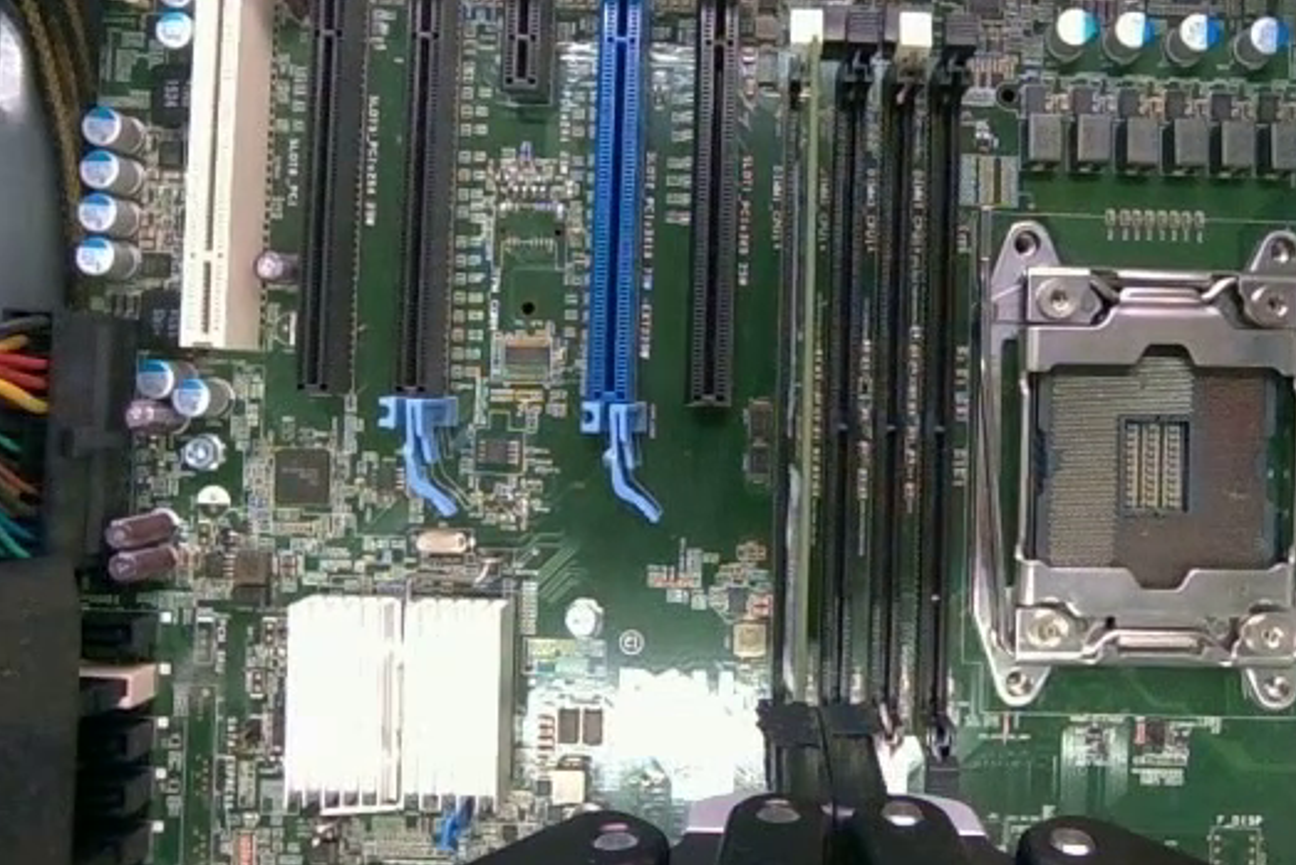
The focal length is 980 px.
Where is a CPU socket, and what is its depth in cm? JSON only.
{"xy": [1160, 506], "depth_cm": 20.8}
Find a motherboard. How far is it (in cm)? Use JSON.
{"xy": [925, 246], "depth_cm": 21.0}
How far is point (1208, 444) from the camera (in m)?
0.208
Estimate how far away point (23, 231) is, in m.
0.199
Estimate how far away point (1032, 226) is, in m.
0.210
